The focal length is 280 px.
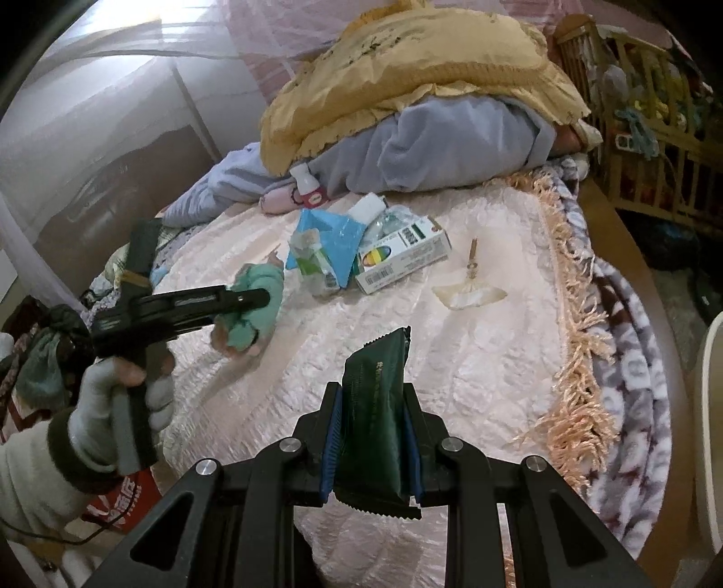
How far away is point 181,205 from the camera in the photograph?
41.82 inches

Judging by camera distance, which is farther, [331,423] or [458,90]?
[458,90]

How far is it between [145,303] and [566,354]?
29.7 centimetres

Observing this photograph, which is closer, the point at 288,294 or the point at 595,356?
the point at 595,356

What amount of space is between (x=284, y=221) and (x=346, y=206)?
0.151 metres

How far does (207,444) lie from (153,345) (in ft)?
0.353

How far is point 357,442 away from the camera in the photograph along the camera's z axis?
0.097 metres

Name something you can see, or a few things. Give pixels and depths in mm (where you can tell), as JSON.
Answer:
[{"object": "dark green wrapper", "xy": [374, 407], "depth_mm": 100}, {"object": "blue packet", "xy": [336, 235], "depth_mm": 306}, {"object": "small red-and-white bottle", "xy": [310, 185], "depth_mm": 539}, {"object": "grey blanket", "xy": [443, 149], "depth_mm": 306}, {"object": "clear plastic wrapper", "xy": [312, 267]}, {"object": "fringed patterned blanket", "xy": [633, 385]}]

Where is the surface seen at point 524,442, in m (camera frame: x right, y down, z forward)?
(0.092, 0.070, 0.129)

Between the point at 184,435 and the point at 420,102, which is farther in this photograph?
the point at 420,102

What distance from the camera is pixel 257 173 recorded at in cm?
65.7

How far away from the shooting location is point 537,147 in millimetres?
268

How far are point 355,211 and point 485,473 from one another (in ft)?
1.034

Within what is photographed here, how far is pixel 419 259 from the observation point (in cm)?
27.8

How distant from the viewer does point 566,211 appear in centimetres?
23.5

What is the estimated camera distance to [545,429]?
12.6 centimetres

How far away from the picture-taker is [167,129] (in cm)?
129.1

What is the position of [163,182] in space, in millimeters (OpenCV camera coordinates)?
(-1380, -954, 1384)
